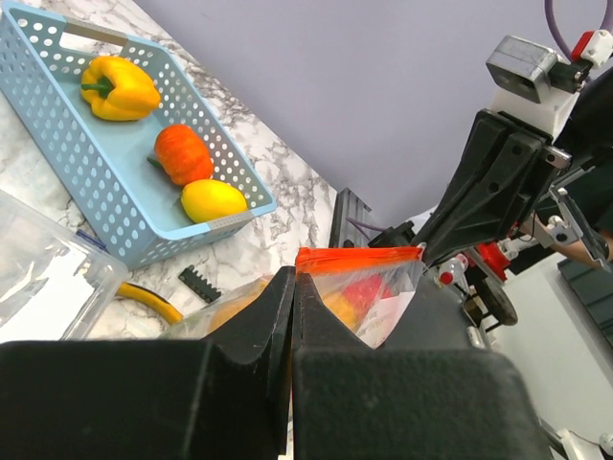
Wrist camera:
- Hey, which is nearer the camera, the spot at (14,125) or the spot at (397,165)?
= spot at (14,125)
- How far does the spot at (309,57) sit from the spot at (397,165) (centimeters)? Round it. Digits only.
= 31
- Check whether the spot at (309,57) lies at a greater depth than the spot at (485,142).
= yes
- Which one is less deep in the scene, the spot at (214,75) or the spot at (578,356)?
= spot at (214,75)
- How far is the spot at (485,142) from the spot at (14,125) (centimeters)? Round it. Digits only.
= 46
